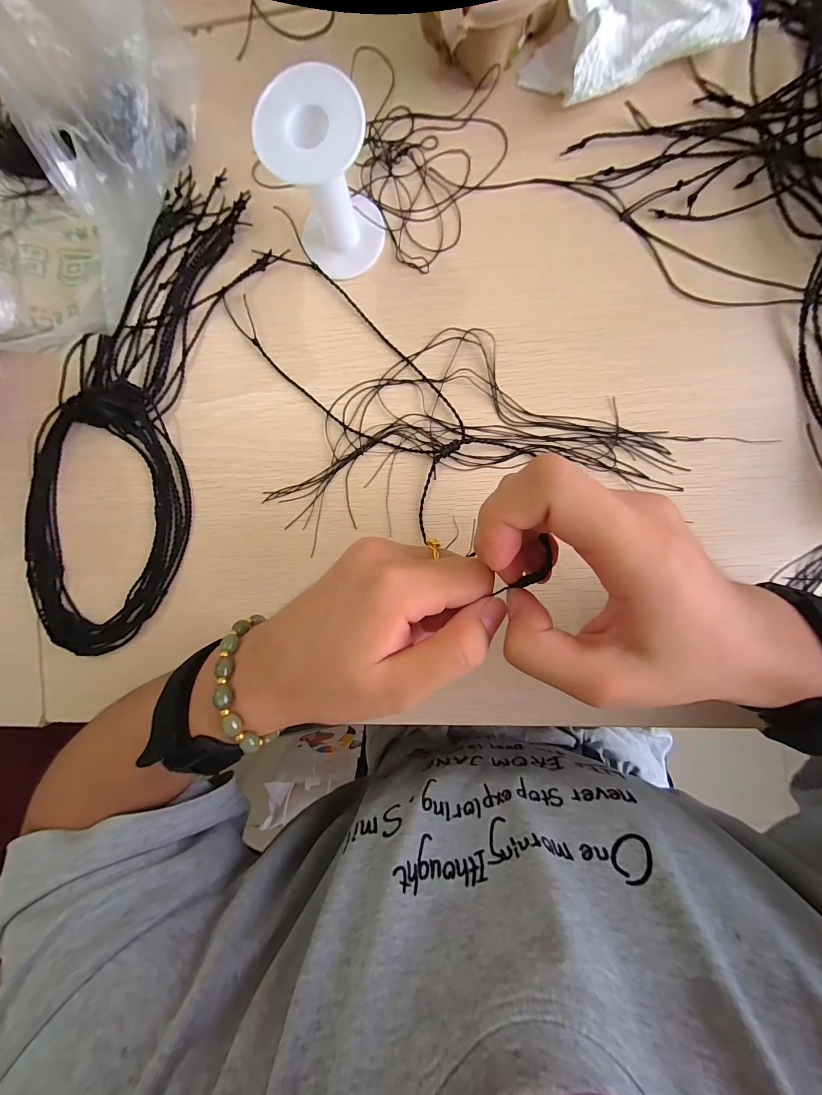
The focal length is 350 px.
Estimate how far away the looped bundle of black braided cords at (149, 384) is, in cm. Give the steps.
Edge pixels: (181, 176), (98, 656)
Real size ≈ 35.7 cm
Apparent size = √((181 − 98)² + (656 − 176)²) = 487 px
Distance from the camera = focal length × real size / apparent size = 350 × 35.7 / 487 = 25.7 cm
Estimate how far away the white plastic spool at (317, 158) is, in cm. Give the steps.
Edge pixels: (297, 64), (336, 281)
Real size ≈ 13.1 cm
Apparent size = √((336 − 297)² + (281 − 64)²) = 220 px
Distance from the camera = focal length × real size / apparent size = 350 × 13.1 / 220 = 20.8 cm
